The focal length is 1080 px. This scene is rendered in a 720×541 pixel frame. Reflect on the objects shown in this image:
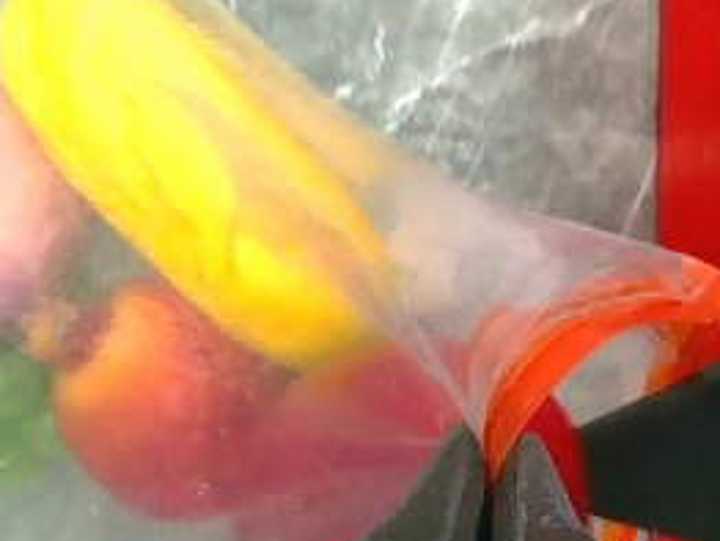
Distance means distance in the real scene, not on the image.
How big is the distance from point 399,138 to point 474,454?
0.27 meters

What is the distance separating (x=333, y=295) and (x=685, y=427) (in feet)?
0.28

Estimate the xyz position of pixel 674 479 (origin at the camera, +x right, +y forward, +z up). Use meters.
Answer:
(0.073, 0.243, -0.049)

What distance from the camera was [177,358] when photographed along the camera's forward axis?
0.29 metres

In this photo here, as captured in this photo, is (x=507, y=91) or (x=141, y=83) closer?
(x=141, y=83)

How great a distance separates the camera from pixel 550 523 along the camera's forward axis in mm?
104

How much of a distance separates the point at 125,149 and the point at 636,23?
0.25 m

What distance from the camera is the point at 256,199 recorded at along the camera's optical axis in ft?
0.83

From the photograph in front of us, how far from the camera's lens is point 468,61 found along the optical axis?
15.81 inches

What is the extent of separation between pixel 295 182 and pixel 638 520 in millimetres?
113

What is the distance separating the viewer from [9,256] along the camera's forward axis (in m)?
0.28

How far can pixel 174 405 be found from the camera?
291 millimetres

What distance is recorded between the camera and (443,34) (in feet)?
1.30

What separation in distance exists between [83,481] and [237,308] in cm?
11.6

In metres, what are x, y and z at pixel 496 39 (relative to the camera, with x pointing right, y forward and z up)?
(0.052, 0.407, 0.087)

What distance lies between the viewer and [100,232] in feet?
0.94

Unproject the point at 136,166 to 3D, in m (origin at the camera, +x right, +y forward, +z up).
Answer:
(-0.050, 0.260, 0.024)

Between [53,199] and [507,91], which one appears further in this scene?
[507,91]

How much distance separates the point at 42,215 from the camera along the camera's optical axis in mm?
278

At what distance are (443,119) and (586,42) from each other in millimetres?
73
